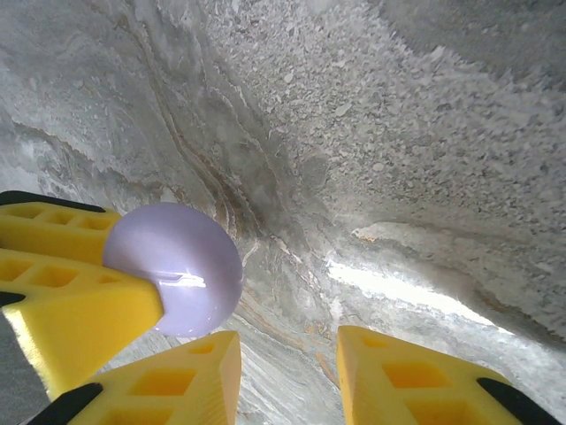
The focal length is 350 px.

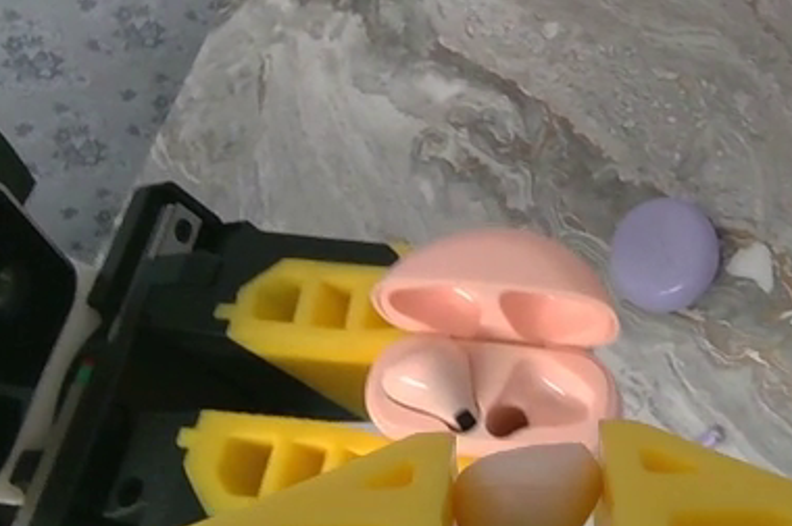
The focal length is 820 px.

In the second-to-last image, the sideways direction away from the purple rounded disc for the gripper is right.
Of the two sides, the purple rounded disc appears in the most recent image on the right.
